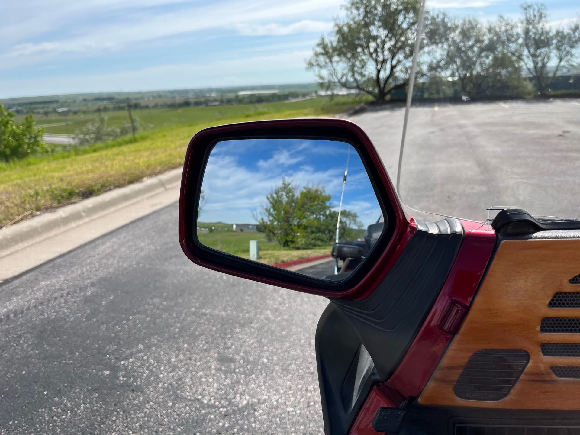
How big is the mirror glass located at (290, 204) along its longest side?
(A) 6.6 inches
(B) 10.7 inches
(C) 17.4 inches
(A)

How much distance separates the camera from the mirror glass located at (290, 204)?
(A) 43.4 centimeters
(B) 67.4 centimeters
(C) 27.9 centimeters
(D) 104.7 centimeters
(B)

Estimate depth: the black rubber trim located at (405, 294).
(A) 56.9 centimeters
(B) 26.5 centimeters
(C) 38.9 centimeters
(A)

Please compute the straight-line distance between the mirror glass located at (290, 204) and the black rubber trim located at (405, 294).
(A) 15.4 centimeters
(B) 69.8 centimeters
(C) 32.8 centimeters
(A)

